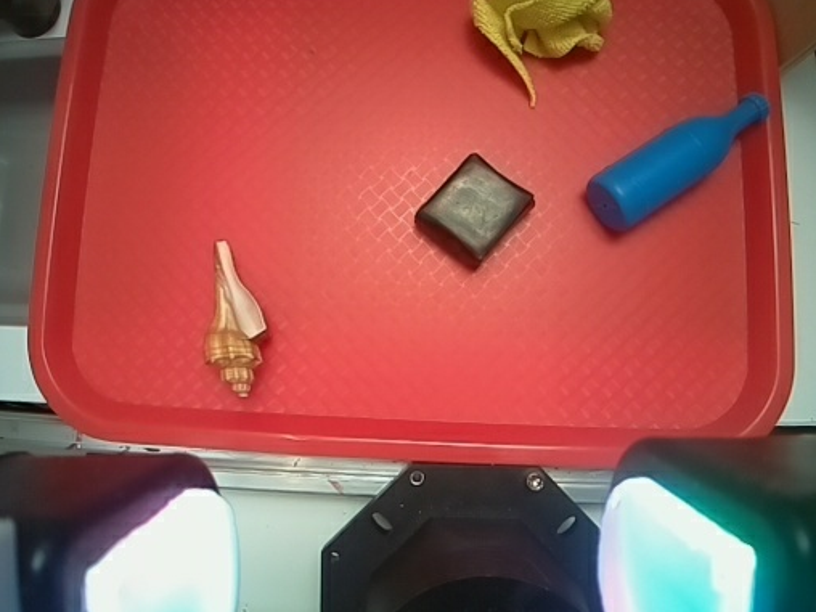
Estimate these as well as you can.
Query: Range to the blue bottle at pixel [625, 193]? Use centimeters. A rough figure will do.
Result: 27 cm
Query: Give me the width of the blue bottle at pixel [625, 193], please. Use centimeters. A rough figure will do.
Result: 3 cm
